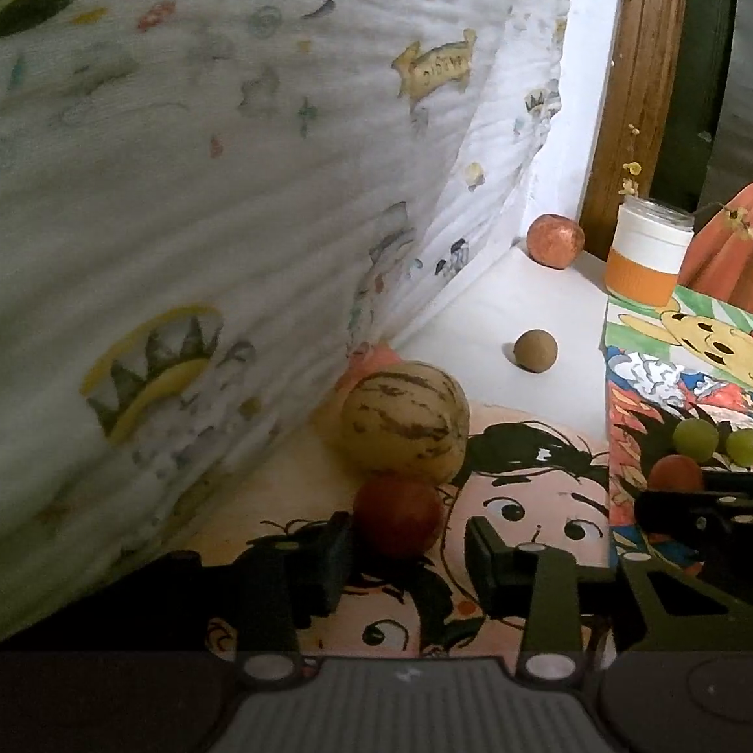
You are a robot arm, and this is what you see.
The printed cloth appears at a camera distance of 2.7 in.
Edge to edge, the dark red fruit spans 1.2 in.
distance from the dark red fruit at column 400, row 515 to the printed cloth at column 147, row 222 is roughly 4.4 in
